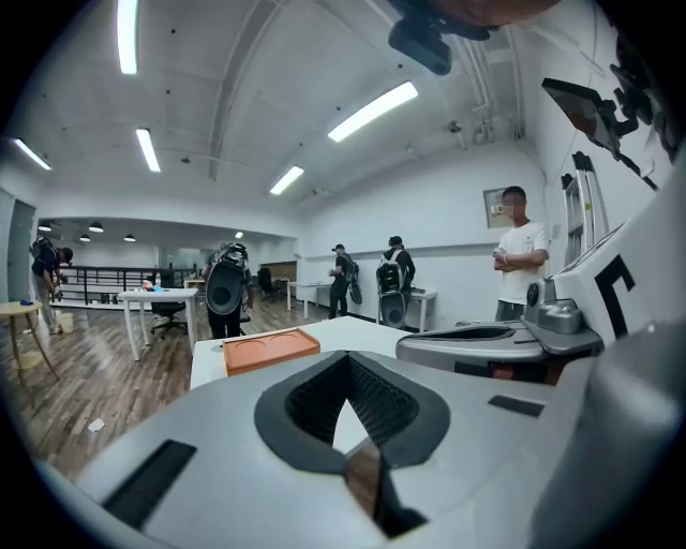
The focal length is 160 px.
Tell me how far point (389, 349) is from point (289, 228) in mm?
4837

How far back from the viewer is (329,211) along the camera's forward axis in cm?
406.6

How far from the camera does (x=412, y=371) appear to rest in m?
0.070

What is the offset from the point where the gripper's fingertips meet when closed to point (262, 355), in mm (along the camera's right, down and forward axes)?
(-207, 145, 227)

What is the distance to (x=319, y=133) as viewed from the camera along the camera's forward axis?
2236 mm

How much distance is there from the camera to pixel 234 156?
2.533m

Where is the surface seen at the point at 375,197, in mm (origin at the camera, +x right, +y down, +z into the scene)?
(604, -1505, 3074)

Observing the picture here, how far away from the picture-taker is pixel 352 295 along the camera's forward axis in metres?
3.448

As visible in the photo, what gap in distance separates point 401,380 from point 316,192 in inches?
159.82

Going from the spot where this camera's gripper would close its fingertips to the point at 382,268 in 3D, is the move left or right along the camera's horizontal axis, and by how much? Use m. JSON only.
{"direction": "right", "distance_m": 0.461}

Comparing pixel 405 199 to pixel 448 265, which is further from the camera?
pixel 405 199

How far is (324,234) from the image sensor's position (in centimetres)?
420.7

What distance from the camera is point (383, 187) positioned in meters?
2.948

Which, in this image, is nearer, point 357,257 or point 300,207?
point 357,257

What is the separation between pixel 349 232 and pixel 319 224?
118.2 centimetres

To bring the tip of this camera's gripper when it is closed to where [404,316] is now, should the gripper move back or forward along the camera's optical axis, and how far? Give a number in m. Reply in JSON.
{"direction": "forward", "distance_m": 1.780}

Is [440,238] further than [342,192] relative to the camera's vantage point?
No

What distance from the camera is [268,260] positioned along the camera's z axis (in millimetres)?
5492

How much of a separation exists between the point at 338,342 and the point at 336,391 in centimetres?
56.0

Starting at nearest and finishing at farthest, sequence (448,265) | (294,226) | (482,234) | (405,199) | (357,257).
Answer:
(482,234)
(448,265)
(405,199)
(357,257)
(294,226)

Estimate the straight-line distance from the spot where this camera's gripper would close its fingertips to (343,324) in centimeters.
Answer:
75.2

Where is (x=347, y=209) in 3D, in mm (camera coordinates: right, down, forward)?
(50, -1456, 3614)

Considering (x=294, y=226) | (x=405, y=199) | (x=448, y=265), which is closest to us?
(x=448, y=265)

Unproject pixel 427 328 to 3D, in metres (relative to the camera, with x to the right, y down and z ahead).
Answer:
(1.330, 0.922, 2.414)

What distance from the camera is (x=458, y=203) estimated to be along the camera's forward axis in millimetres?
2028

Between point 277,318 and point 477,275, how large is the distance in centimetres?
363.1

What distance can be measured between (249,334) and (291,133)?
3433 millimetres
